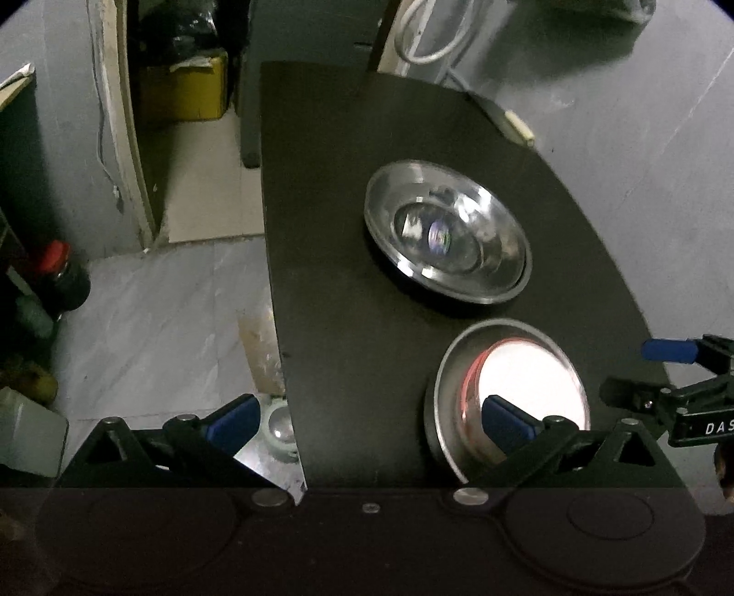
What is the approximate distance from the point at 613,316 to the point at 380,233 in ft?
1.07

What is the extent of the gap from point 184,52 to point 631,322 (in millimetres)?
1800

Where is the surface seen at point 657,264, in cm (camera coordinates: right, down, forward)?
(40.7, -7.0, 35.7)

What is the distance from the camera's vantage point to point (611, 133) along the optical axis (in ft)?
1.25

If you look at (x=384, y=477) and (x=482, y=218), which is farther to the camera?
(x=482, y=218)

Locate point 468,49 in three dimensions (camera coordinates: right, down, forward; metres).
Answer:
(0.238, -0.642, 0.626)

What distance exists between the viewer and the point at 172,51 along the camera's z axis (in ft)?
3.26

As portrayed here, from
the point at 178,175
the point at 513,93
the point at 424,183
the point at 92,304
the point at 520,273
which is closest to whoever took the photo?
the point at 520,273

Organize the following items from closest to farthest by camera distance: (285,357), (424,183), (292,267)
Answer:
1. (285,357)
2. (292,267)
3. (424,183)

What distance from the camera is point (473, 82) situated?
2.123 ft

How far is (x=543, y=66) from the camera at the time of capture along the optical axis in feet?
1.50

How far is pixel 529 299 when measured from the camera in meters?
0.32

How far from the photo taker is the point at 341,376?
0.23 meters

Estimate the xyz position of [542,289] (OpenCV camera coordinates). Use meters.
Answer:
(0.184, -0.025, 0.334)

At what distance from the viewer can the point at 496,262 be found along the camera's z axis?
0.30 metres

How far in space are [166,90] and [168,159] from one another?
384 millimetres

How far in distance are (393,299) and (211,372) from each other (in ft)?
2.63

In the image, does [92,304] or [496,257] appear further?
[92,304]

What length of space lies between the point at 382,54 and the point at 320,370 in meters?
0.90

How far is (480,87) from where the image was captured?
0.63m

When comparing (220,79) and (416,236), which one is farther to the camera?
(220,79)

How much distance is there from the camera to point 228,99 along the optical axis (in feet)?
4.67

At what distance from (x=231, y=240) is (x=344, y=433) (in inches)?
43.12
